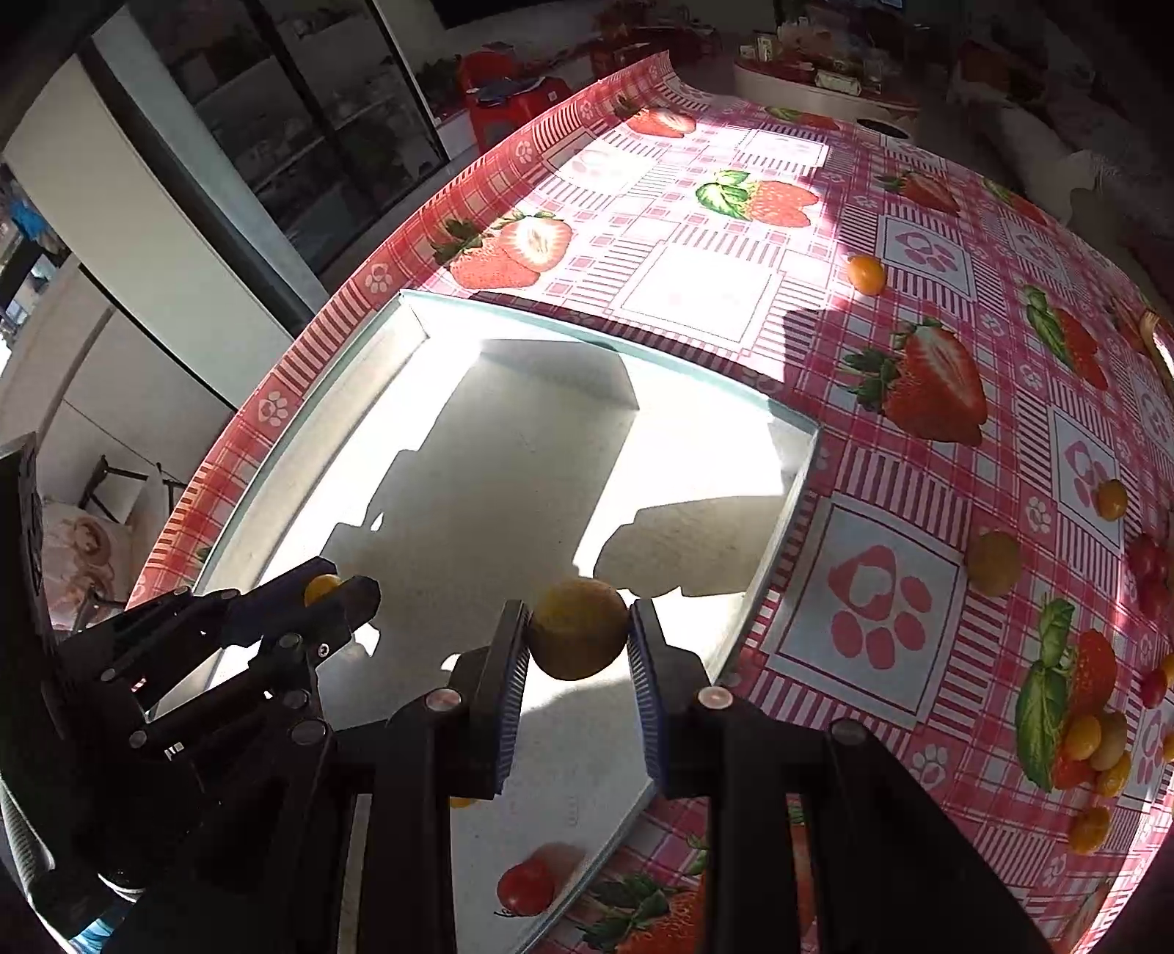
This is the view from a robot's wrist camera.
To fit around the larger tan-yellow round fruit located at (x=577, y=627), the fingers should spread 0.029 m.
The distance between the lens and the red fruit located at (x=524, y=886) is 0.107 m.
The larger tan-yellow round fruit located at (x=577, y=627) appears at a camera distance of 0.109 m.
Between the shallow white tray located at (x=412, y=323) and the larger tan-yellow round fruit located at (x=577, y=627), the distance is 0.189 m.
